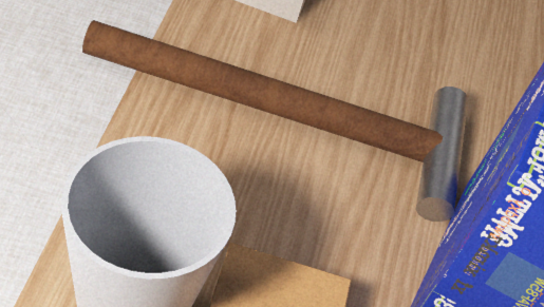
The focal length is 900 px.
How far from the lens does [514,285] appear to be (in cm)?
44.9

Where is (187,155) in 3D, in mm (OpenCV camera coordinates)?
(-44, 1, 480)

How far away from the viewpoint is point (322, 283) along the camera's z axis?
1.769 feet

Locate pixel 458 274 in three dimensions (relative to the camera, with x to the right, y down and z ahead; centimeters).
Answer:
(9.7, 6.3, 46.4)

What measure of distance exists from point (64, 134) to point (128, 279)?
0.681 feet

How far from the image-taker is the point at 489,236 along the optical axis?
0.434m

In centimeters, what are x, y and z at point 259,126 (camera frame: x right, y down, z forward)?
(-0.9, -2.0, 64.9)

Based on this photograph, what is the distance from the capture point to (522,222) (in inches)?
16.44

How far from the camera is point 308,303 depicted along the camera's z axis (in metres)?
0.529

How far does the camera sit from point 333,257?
59.3cm

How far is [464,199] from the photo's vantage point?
60.3 centimetres

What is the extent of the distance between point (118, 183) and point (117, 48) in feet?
0.566

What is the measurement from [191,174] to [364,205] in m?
0.176

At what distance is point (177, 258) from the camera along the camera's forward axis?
532mm

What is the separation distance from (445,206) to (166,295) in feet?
0.780

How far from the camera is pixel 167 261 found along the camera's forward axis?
21.28 inches
